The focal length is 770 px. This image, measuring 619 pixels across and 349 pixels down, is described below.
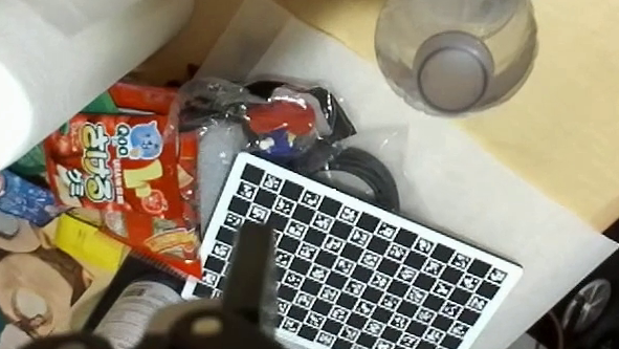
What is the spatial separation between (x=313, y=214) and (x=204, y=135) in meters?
0.128

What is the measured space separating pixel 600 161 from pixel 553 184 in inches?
1.90

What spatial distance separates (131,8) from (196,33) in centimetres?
17.9

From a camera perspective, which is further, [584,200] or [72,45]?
[584,200]

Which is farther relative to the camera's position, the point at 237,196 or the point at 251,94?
the point at 237,196

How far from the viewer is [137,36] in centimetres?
58.9

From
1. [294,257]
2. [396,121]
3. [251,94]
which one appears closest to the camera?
[251,94]

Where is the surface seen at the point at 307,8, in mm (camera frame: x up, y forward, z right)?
(150, 695, -1)

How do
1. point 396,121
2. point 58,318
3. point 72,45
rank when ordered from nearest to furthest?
1. point 72,45
2. point 396,121
3. point 58,318

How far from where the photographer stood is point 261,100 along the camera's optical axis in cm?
66.7

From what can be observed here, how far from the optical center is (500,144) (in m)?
0.717

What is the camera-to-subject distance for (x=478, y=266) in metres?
0.752

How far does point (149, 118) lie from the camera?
718mm

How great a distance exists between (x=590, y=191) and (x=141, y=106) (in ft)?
1.408

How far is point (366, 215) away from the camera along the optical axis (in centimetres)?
73.7

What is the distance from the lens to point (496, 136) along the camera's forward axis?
0.714 meters

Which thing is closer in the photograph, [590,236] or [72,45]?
[72,45]

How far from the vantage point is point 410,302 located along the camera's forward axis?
78.2 centimetres

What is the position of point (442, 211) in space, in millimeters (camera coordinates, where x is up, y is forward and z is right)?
(-36, 755, 132)

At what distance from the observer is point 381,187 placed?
732mm

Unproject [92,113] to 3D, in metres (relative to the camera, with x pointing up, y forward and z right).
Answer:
(0.057, 0.738, -0.204)

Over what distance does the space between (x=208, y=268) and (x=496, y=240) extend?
29.4 centimetres

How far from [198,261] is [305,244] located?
4.46 inches
